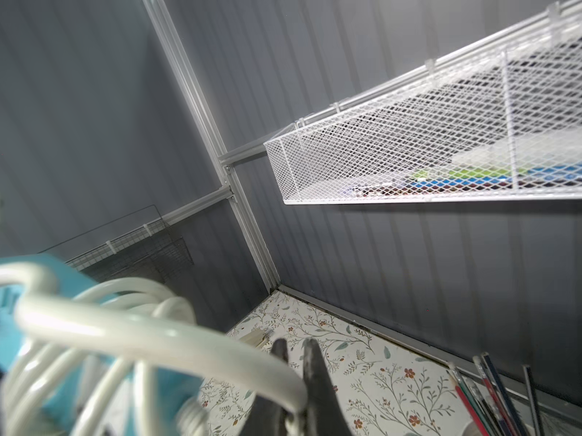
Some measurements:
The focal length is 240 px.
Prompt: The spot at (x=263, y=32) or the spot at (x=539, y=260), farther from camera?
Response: the spot at (x=263, y=32)

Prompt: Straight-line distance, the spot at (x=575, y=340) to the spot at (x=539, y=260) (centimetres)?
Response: 11.1 centimeters

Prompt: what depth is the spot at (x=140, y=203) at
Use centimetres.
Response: 69.5 centimeters

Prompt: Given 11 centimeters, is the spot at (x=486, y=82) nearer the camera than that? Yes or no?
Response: no

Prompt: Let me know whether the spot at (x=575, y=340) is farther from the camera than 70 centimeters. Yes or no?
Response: no

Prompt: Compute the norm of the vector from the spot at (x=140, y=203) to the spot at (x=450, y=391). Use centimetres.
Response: 80.3 centimeters

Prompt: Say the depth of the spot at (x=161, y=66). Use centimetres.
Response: 72.1 centimeters

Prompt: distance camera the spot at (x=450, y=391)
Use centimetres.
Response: 39.6 centimeters

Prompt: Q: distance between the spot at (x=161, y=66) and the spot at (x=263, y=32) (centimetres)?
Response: 42.2 centimeters

